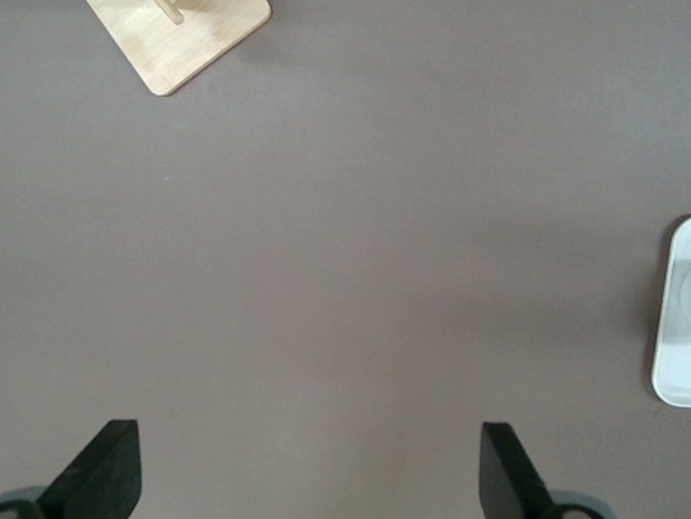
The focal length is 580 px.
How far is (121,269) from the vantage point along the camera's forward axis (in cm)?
67.6

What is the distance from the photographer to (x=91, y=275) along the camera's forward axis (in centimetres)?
68.0

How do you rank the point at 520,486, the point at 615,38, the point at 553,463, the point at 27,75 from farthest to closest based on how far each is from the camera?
1. the point at 553,463
2. the point at 27,75
3. the point at 615,38
4. the point at 520,486

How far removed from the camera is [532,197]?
0.632 metres

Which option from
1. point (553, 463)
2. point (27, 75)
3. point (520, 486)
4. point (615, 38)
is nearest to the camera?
point (520, 486)

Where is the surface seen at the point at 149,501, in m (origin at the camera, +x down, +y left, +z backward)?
(0.303, 0.245, -0.732)

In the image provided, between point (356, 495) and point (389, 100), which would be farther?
point (356, 495)

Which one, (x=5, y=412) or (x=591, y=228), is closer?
(x=591, y=228)

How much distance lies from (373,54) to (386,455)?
1.521 ft

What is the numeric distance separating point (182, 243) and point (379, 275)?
0.229 m

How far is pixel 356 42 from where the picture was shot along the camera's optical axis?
61.2 centimetres

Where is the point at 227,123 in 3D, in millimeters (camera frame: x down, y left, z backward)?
(-152, 132, -637)

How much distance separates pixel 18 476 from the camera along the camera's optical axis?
0.737 m

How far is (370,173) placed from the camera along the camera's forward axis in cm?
63.8

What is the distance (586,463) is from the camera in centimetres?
68.7

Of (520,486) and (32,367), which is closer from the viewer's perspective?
(520,486)

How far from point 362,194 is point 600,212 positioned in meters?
0.263

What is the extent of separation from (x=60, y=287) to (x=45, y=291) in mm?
20

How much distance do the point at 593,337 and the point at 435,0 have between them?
41.2cm

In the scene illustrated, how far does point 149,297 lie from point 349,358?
0.805 feet

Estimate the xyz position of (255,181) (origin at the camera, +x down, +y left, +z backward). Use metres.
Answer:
(-0.088, 0.101, -0.647)

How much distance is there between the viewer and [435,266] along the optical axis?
25.71 inches

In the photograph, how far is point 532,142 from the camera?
2.037ft
